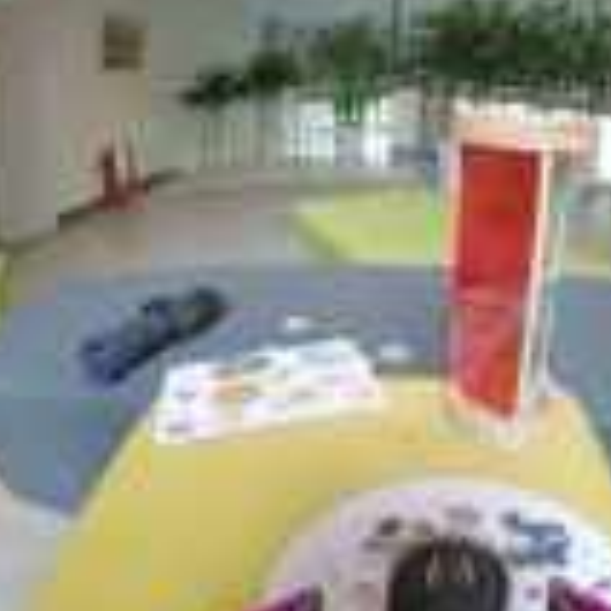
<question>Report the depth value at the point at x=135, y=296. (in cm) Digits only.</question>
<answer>93.0</answer>
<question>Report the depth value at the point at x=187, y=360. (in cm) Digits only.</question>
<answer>65.8</answer>
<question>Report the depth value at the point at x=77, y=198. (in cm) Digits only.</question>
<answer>475.8</answer>
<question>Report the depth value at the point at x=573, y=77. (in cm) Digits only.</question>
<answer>326.0</answer>
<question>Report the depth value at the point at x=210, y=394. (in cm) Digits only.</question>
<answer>47.6</answer>
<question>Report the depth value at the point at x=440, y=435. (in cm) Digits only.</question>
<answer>38.2</answer>
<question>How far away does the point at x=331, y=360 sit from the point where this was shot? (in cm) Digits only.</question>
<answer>51.9</answer>
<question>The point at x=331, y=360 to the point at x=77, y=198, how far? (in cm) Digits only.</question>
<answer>504.0</answer>
